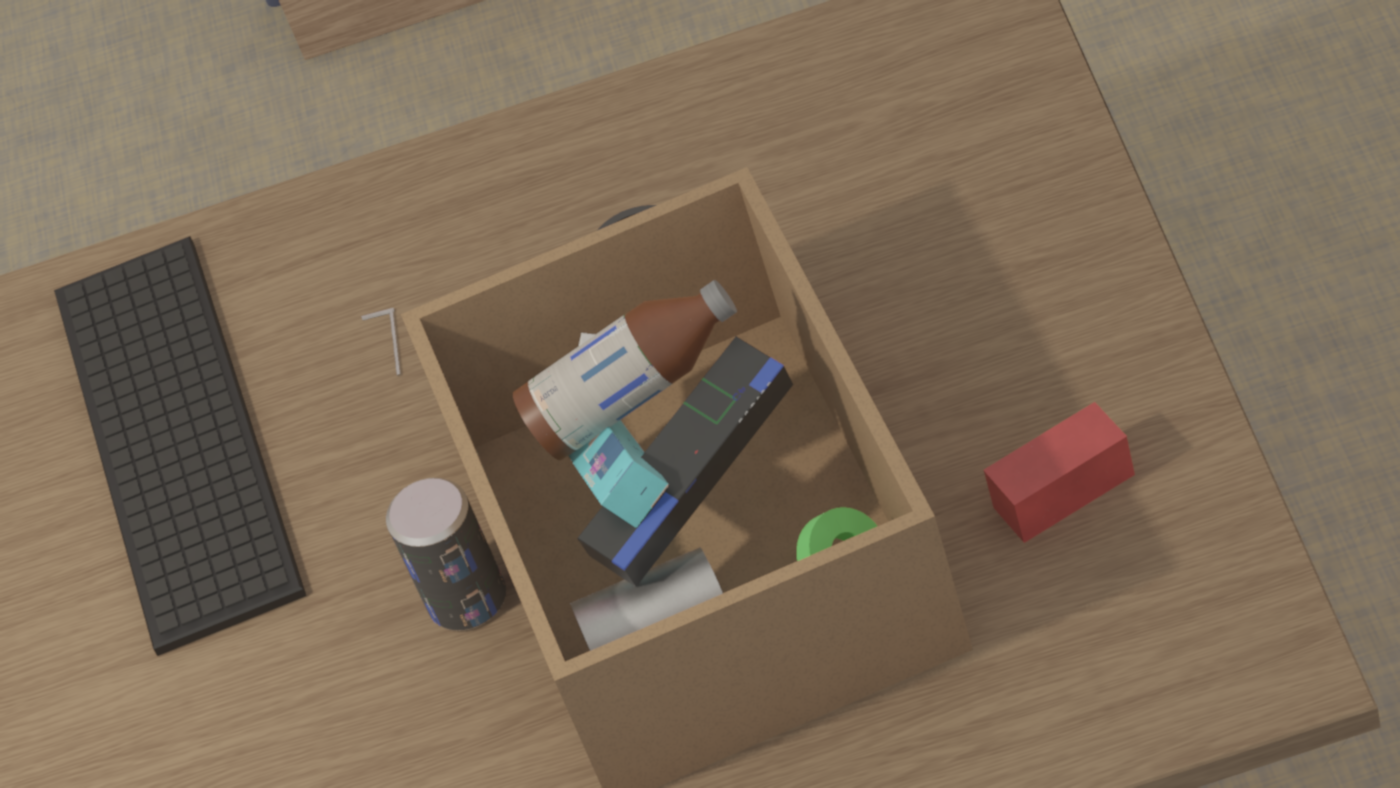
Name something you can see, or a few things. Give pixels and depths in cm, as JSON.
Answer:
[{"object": "can", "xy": [446, 554], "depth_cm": 278.2}, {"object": "block", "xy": [1059, 472], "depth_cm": 276.5}]

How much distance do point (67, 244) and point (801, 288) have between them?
1.644m

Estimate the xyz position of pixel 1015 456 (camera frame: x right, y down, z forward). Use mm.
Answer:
(244, 48, 2784)

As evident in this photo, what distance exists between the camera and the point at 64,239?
420.9 centimetres

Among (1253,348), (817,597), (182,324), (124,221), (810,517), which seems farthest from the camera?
(124,221)

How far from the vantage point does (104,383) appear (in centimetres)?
309.7

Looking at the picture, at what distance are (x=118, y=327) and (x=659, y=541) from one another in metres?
0.658

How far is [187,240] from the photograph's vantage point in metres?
3.189

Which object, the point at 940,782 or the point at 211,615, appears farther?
the point at 211,615

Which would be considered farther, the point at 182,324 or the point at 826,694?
the point at 182,324

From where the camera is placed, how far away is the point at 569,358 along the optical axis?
2.756m

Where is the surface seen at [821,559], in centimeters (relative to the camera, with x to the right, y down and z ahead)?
(8.8, 12.0, 260.9)

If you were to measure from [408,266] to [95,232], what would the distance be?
1171 millimetres

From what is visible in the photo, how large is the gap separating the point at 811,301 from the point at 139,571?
0.617 metres

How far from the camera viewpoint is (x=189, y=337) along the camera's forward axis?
311.3cm

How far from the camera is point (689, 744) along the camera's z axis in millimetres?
2700

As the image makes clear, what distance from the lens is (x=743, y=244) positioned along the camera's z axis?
2917mm

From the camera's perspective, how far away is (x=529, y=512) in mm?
2918
